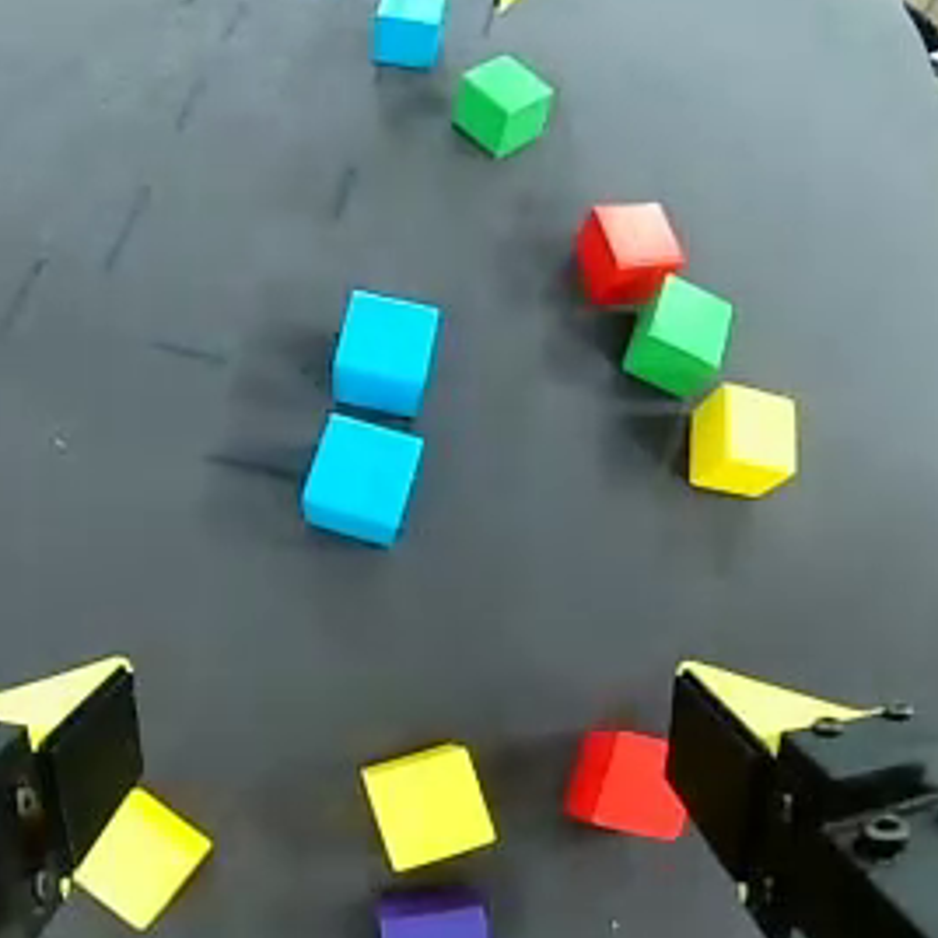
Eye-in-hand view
Tell me the width of the blue cube at (362, 460) in the real world. No need to be exact.
1 inch

Which is farther away in this picture, the green cube at (684, 334) or the yellow cube at (425, 799)?
A. the yellow cube
B. the green cube
B. the green cube

